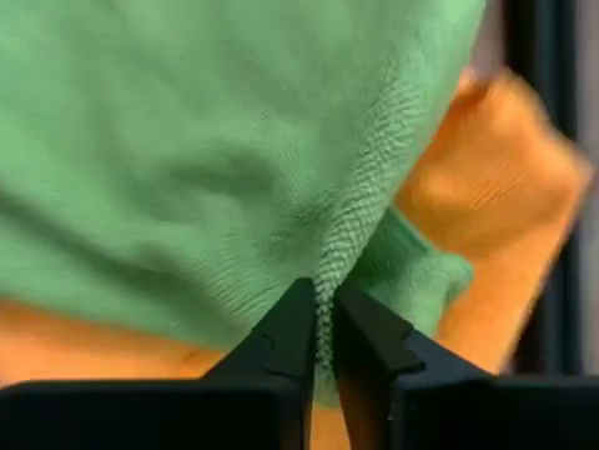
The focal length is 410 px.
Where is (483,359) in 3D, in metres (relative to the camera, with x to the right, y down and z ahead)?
(0.064, 0.047, 0.142)

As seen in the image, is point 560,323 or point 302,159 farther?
point 560,323

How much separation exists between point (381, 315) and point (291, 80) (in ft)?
0.30

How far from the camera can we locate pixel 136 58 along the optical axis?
0.15 meters

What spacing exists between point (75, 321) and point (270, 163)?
0.329 ft

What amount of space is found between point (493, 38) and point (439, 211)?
3.56 inches

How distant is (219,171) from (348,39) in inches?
2.47

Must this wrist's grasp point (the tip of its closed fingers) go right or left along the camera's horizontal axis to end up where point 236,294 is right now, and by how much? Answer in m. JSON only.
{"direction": "left", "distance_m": 0.029}

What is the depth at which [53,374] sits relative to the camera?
15.3cm

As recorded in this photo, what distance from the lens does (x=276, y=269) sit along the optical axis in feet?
0.45

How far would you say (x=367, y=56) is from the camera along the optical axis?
13.1 cm

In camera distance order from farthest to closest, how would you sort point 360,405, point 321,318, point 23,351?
1. point 23,351
2. point 321,318
3. point 360,405

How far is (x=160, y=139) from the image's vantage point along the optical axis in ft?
0.48

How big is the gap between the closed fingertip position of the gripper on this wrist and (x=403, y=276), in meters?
0.03

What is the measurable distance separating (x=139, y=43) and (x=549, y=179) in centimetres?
15.3

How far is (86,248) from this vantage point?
14.7cm

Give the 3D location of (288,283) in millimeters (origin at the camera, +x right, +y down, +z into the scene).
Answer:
(-4, 19, 136)

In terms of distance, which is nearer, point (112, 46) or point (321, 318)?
point (321, 318)

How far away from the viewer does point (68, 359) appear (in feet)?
0.51

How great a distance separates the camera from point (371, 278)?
0.436 feet

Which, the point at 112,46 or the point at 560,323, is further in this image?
the point at 560,323

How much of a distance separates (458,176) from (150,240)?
10.9cm

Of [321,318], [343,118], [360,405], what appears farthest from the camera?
[343,118]

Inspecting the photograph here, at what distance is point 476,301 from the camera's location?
0.14 m

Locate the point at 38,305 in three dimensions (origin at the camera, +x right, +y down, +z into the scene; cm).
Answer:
(-9.9, 3.1, 14.9)

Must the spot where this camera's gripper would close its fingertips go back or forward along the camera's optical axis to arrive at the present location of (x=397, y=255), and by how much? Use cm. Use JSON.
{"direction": "forward", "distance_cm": 2.3}

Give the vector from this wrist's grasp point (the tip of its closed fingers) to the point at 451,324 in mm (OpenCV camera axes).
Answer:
(46, 16, 34)
